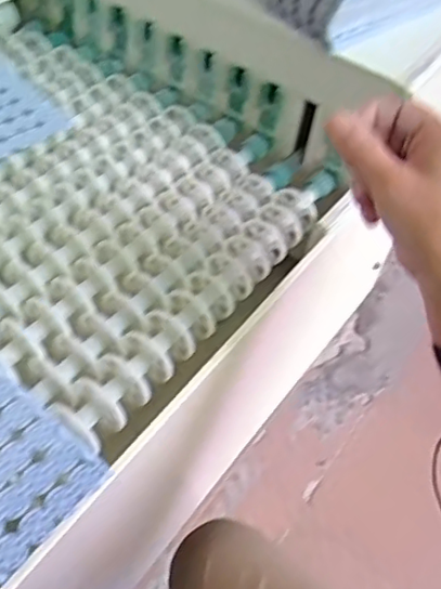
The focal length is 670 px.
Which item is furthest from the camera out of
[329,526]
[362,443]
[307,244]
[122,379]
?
[362,443]

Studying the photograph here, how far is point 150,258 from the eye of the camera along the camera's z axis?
502 millimetres

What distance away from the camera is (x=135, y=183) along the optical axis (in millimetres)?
550

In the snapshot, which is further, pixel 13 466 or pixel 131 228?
pixel 131 228

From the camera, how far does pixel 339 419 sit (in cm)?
149.2

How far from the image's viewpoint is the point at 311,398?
1494mm

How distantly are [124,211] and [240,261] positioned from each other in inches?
3.95

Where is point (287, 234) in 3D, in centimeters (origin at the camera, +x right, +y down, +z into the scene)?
(5.4, -4.9, 54.3)

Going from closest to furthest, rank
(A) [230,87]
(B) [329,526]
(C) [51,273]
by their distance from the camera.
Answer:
(C) [51,273]
(A) [230,87]
(B) [329,526]

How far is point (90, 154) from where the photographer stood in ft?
1.842

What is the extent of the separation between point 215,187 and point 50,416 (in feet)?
0.809

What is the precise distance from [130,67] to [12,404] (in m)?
0.394

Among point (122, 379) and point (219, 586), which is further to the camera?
point (219, 586)

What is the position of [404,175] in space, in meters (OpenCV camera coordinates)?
(0.103, -0.067, 0.376)

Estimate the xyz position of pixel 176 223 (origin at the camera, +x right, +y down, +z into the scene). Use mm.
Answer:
(-35, -56, 523)

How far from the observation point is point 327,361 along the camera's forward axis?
1571 mm

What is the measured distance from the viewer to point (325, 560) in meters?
1.352

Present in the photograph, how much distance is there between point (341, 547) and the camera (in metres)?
1.356

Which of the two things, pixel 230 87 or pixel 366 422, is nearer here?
pixel 230 87

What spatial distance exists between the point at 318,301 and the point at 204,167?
0.182 meters

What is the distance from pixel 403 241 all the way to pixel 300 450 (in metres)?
1.053

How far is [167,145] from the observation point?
0.579 metres

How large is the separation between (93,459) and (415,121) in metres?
0.275
